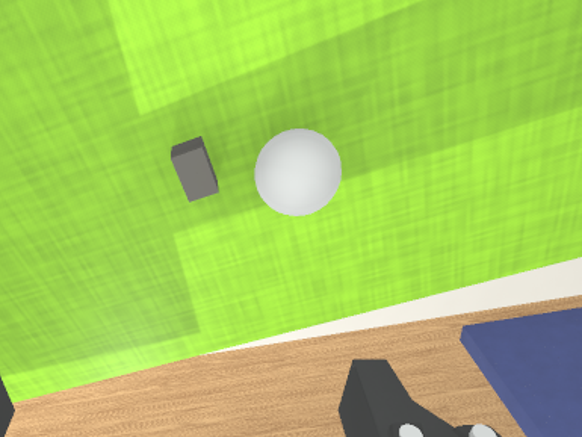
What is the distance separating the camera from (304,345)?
148.5 cm

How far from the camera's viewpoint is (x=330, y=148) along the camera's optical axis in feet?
0.816

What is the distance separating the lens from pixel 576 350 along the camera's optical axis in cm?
146.1

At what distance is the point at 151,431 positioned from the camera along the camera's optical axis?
1586mm

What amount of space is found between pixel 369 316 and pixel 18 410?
63.81 inches

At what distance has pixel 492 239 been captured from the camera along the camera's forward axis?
0.350 metres

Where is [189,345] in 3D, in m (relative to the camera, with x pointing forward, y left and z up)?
(0.348, 0.087, -0.109)

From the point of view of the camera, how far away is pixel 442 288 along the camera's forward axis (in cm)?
36.6

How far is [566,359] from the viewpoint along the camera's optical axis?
1433 mm

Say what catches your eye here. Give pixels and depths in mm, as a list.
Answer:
- block [194, 168]: 253 mm
- ball [298, 171]: 238 mm

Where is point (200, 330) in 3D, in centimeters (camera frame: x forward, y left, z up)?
(34.2, 7.6, -9.4)

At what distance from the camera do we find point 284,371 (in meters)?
1.536
